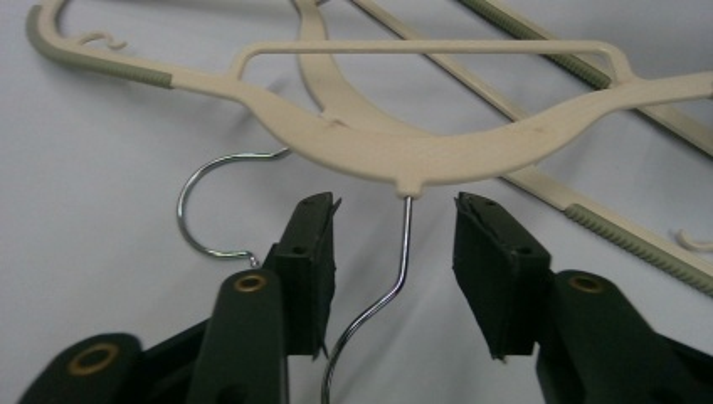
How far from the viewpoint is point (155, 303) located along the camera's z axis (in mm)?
132

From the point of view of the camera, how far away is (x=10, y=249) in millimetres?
140

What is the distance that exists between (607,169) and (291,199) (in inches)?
5.54

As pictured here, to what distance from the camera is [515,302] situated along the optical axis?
7.3cm

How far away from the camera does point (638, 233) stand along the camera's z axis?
0.145 meters

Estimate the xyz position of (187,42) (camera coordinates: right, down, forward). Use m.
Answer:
(-0.090, -0.084, 0.192)

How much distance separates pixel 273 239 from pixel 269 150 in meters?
0.043

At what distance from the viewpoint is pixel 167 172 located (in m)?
0.157

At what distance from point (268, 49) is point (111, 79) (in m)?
0.079

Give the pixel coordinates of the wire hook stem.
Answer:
[404, 244]

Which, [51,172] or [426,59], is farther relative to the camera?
[426,59]

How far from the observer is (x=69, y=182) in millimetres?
153

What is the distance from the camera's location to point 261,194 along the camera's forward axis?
0.153m

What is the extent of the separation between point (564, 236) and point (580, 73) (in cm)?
9.4

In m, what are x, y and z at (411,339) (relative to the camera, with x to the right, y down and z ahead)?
(0.019, 0.048, 0.129)

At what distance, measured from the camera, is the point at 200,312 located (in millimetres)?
131

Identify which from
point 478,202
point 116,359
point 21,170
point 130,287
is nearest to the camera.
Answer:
point 116,359

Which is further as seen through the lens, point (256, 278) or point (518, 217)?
point (518, 217)
